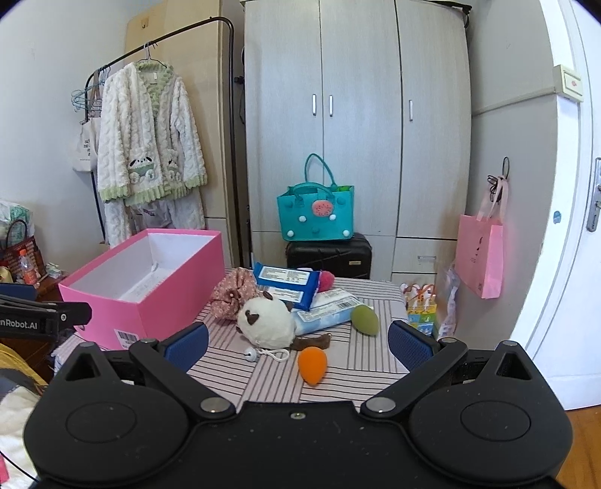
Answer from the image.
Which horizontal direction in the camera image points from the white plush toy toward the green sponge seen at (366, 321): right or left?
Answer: right
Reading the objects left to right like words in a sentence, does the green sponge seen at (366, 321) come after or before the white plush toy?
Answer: after
